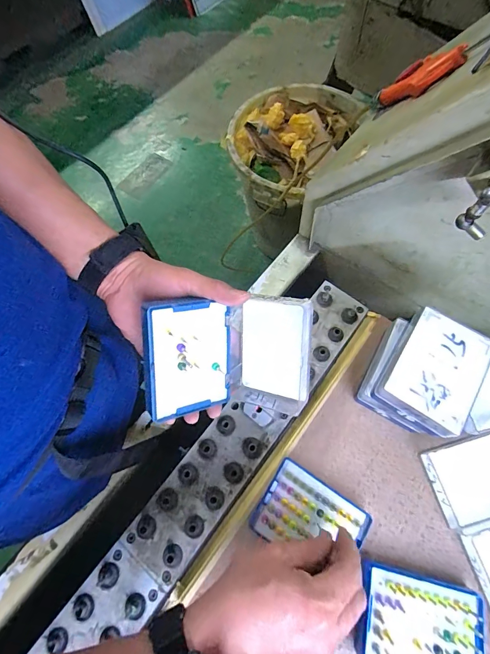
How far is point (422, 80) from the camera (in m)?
0.44
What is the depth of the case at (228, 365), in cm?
33.0
